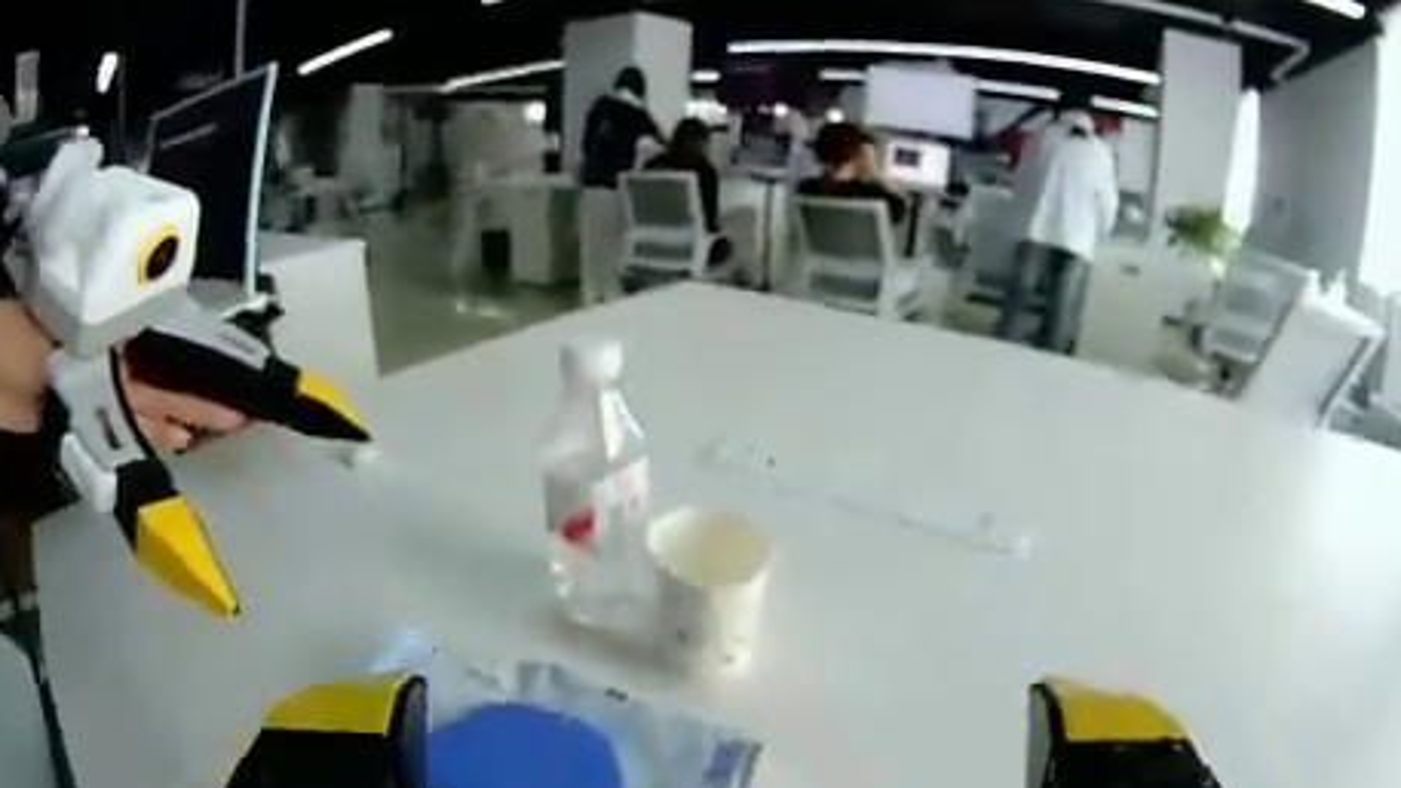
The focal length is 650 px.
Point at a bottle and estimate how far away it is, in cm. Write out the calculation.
Position in the image: (593, 449)
Edge pixels: (544, 485), (648, 485)
Size in pixels = 648 − 544 = 104 px
Real size ≈ 5.8 cm
Distance from the camera = focal length × real size / size in pixels = 650 × 5.8 / 104 = 36.2 cm
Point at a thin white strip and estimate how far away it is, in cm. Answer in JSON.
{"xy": [838, 44], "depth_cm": 513.1}
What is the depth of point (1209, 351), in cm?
237.5
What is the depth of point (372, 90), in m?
4.440
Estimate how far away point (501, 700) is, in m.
0.308
